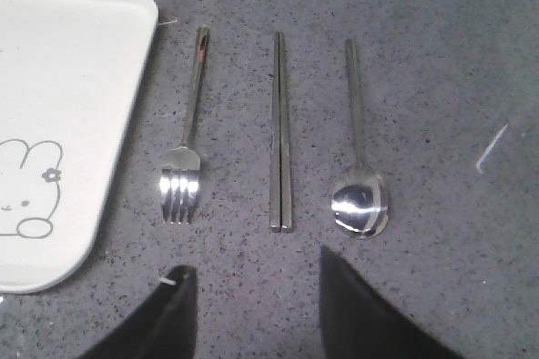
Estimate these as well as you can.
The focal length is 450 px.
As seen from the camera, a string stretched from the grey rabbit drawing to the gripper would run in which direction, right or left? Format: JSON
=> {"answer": "right"}
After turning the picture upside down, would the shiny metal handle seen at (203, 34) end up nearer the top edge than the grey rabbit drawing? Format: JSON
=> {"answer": "no"}
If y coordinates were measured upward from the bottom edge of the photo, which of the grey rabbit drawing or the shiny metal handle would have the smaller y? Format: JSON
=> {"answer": "the grey rabbit drawing"}
